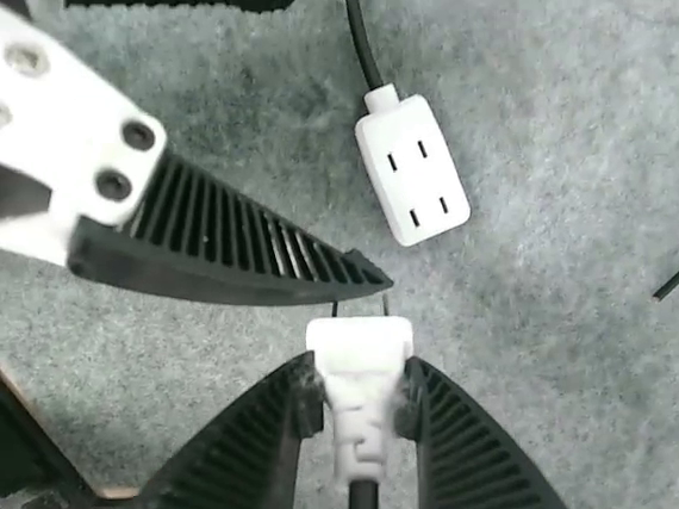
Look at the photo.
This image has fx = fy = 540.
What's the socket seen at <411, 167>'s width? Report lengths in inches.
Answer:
That'd be about 1.2 inches.
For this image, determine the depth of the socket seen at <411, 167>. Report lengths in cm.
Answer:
The socket seen at <411, 167> sits about 19.6 centimetres away.
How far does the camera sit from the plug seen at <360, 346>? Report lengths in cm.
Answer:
The depth is 12.4 centimetres.
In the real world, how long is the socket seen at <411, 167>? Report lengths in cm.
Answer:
5.7 centimetres or so.
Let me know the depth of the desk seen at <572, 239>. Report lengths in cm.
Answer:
Estimated at 22.7 centimetres.
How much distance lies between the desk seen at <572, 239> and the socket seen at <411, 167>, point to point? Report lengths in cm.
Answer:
Best guess: 7.9 centimetres.
